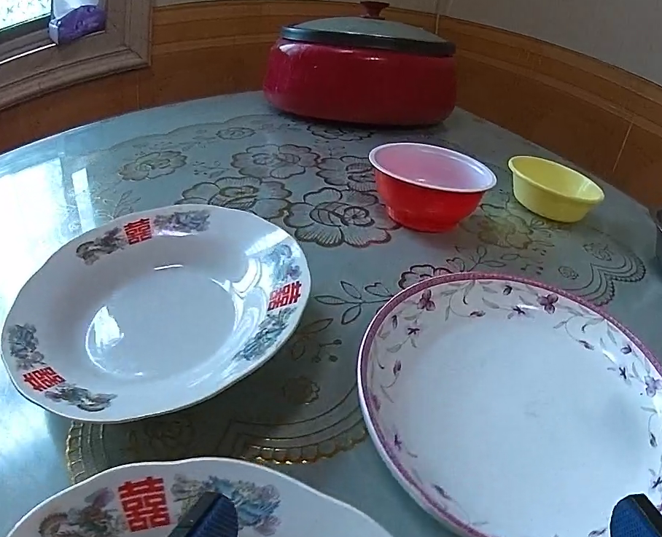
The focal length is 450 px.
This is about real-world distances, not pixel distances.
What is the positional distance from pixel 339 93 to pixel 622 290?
466 mm

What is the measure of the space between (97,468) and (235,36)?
1.411m

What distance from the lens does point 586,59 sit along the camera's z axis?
1.175m

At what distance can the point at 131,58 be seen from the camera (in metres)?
1.151

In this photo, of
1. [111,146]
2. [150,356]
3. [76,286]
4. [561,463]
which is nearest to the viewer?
[561,463]

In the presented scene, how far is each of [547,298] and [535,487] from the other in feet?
0.491

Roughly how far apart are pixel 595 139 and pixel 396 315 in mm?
1337

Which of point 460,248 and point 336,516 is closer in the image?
point 336,516

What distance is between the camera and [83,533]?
0.454 ft

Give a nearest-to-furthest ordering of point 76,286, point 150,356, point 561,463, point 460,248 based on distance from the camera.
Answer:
point 561,463 < point 150,356 < point 76,286 < point 460,248

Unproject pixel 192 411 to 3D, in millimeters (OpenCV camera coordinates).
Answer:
(-80, 75, 232)

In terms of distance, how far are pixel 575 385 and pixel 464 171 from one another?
0.828ft

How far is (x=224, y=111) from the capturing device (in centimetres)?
71.6

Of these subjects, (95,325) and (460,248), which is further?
(460,248)

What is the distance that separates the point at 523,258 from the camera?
385 mm

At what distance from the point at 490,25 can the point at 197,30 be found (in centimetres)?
103.1

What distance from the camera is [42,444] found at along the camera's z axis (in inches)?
8.02

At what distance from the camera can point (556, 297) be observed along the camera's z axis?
29.3 cm

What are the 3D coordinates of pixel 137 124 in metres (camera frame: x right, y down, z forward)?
(-0.324, -0.247, 0.667)

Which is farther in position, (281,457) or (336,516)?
(281,457)

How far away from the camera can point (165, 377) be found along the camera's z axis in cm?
24.3

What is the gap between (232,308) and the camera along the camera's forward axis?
0.938 feet

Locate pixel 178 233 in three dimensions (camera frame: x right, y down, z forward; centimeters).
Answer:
(-11.6, -3.0, 32.8)
